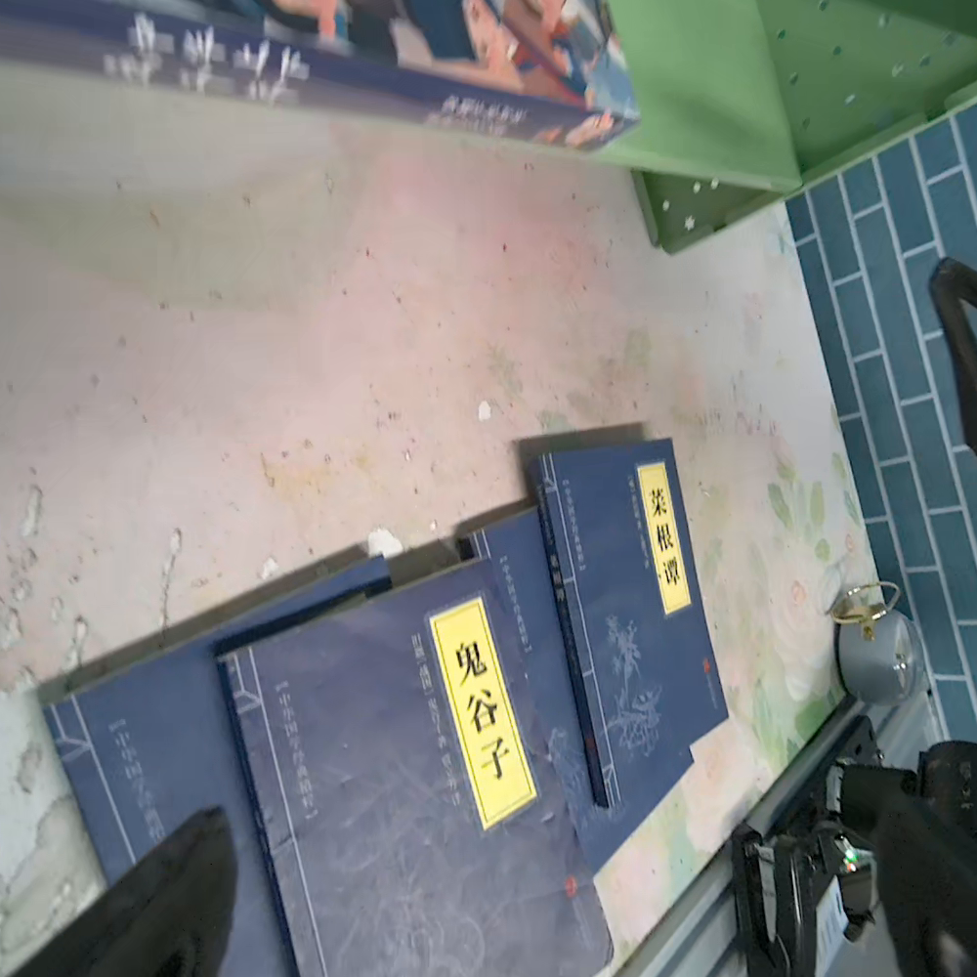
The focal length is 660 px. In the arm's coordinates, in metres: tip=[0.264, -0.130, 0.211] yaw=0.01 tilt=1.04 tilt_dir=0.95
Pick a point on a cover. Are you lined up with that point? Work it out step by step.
Cover: at (140, 728)
Going straight down, the gripper lands at: (138, 746)
Gap right in the image ≈ 0.000 m
Gap up in the image ≈ 0.005 m
Image right, in the arm's axes = (cos(yaw), sin(yaw)) = (cos(0.01), sin(0.01)) = (1.000, 0.010)
Image up, in the arm's axes = (-sin(yaw), cos(yaw)) = (-0.010, 1.000)
Move = gap right · image right + gap up · image up = 0.000 · (1.000, 0.010) + 0.005 · (-0.010, 1.000) = (0.000, 0.005) m
Target = tip + move = (0.264, -0.130) + (0.000, 0.005) = (0.264, -0.125) m
Distance to move = √(0.000² + 0.005²) = 0.005 m
Lined up (within 0.02 m)? 0.005 < 0.02, so yes
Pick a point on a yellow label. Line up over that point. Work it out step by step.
Yellow label: at (458, 626)
Going straight down, the gripper lands at: (138, 746)
Gap right in the image ≈ 0.122 m
Gap up in the image ≈ 0.041 m
Image right, in the arm's axes = (cos(yaw), sin(yaw)) = (cos(0.01), sin(0.01)) = (1.000, 0.010)
Image up, in the arm's axes = (-sin(yaw), cos(yaw)) = (-0.010, 1.000)
Move = gap right · image right + gap up · image up = 0.122 · (1.000, 0.010) + 0.041 · (-0.010, 1.000) = (0.122, 0.042) m
Target = tip + move = (0.264, -0.130) + (0.122, 0.042) = (0.386, -0.088) m
Distance to move = √(0.122² + 0.042²) = 0.129 m
Lined up already (within 0.02 m)? 0.129 ≥ 0.02, so no
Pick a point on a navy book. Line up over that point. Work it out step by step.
Navy book: at (433, 878)
Going straight down, the gripper lands at: (138, 746)
Gap right in the image ≈ 0.114 m
Gap up in the image ≈ -0.055 m
Image right, in the arm's axes = (cos(yaw), sin(yaw)) = (cos(0.01), sin(0.01)) = (1.000, 0.010)
Image up, in the arm's axes = (-sin(yaw), cos(yaw)) = (-0.010, 1.000)
Move = gap right · image right + gap up · image up = 0.114 · (1.000, 0.010) + (-0.055) · (-0.010, 1.000) = (0.115, -0.054) m
Target = tip + move = (0.264, -0.130) + (0.115, -0.054) = (0.379, -0.184) m
Distance to move = √(0.115² + (-0.054)²) = 0.127 m
Lined up already (within 0.02 m)? 0.127 ≥ 0.02, so no
